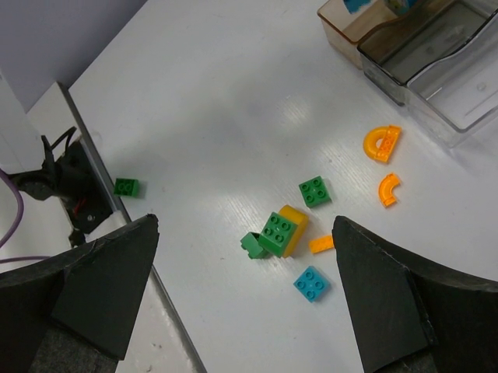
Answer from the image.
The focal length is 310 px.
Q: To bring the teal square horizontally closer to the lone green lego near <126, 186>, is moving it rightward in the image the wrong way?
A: Yes
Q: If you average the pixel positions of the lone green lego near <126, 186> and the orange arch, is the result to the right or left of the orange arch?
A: Left
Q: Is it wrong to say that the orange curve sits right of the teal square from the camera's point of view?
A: No
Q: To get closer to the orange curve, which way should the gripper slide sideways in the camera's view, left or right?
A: Right
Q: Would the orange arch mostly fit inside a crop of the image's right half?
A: Yes
